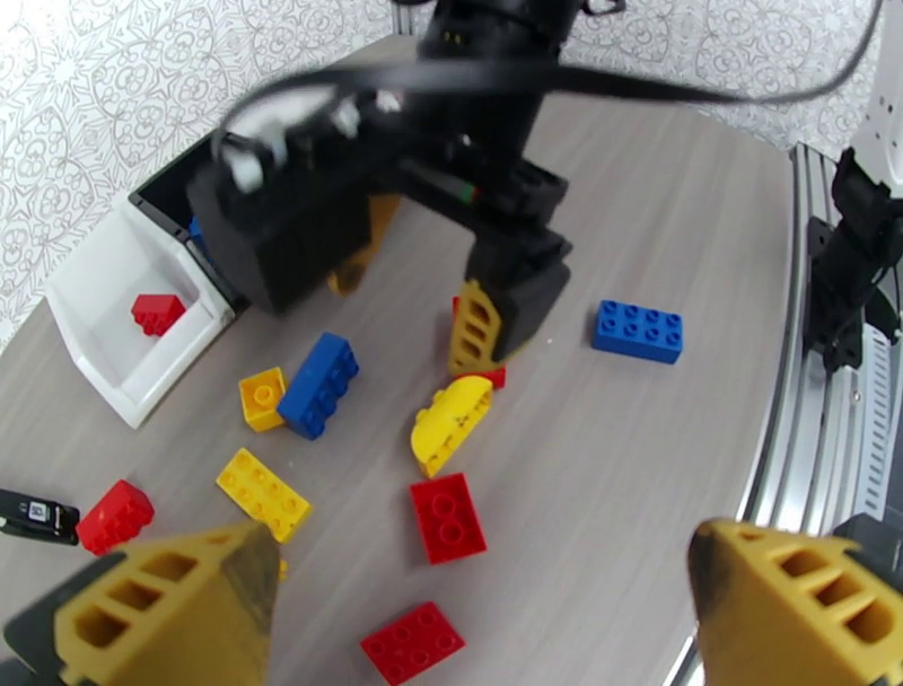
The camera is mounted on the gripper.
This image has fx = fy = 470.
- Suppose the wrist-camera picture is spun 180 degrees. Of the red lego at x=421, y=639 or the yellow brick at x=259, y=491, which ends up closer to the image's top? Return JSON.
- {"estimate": "the red lego"}
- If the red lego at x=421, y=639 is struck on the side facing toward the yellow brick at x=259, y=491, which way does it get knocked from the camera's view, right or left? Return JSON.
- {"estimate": "right"}
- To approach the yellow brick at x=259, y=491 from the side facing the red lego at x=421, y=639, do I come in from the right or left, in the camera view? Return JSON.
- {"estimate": "right"}
